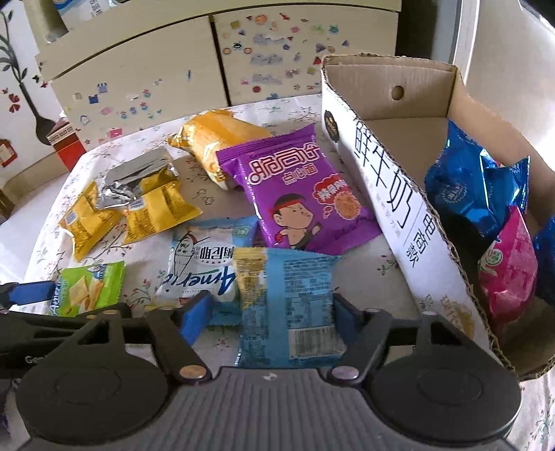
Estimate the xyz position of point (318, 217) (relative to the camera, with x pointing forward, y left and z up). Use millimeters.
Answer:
(178, -34, 13)

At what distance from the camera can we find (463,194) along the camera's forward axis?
0.124 meters

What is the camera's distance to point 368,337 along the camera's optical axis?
0.073m

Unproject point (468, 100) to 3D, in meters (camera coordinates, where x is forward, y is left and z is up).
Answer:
(0.215, -0.248, 0.171)

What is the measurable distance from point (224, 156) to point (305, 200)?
73 mm

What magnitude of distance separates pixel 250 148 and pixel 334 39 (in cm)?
24.8

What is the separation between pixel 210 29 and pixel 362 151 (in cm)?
26.1

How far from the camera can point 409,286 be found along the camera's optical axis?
0.153 meters

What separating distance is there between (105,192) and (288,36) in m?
0.300

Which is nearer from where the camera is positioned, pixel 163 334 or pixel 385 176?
pixel 163 334

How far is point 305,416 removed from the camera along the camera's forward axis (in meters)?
0.043

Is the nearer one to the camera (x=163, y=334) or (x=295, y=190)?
(x=163, y=334)

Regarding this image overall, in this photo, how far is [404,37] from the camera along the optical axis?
0.324 meters

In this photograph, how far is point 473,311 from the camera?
87 mm

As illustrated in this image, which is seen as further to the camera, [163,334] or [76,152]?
[76,152]

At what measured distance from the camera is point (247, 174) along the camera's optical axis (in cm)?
18.4

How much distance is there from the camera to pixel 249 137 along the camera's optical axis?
0.212m

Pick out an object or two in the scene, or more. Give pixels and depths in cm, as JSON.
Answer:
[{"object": "light-blue packet", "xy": [288, 305], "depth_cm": 12.8}, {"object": "white-blue packet", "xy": [204, 263], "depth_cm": 17.6}, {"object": "purple packet", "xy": [298, 198], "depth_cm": 18.0}, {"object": "cardboard box", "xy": [392, 194], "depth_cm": 15.1}]
